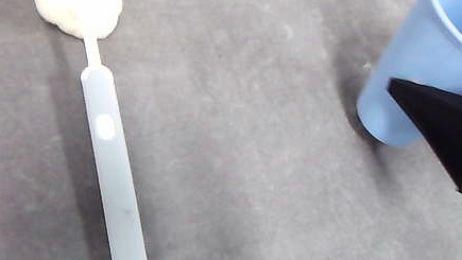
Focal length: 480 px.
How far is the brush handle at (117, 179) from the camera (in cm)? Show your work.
Actual size: about 1.8 cm
Opposite edges: (99, 182), (130, 177)
Size in the image = sqrt((130 - 99)^2 + (182 - 177)^2) = 31 px
Distance = focal length * actual size / size in the image = 480 * 1.8 / 31 = 27.9 cm
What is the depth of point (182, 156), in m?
0.323
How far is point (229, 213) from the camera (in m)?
0.319
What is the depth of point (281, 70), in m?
0.386
